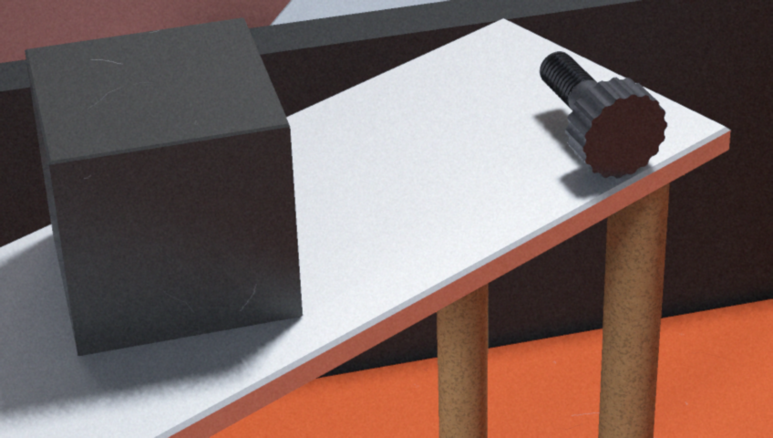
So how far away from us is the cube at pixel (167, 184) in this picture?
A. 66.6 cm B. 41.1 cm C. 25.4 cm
B
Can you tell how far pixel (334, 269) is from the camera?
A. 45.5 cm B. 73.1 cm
A
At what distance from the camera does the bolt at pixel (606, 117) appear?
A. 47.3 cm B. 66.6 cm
A
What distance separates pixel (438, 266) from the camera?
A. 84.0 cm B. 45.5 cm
B
